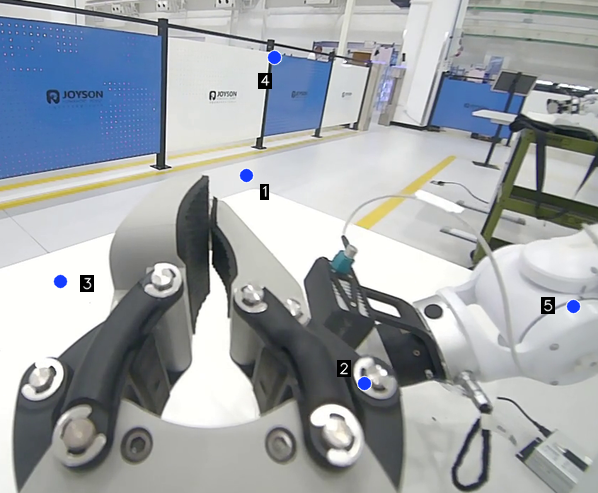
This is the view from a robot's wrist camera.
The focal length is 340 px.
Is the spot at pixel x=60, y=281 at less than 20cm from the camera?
no

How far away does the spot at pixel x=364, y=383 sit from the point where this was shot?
Maybe 8.7cm.

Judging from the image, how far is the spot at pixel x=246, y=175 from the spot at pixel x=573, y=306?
The distance is about 278.5cm.

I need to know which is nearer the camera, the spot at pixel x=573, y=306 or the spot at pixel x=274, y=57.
It looks like the spot at pixel x=573, y=306 is nearer.

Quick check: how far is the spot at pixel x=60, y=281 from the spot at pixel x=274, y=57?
Roughly 356.8cm.

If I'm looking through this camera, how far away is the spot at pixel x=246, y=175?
About 293.2cm.

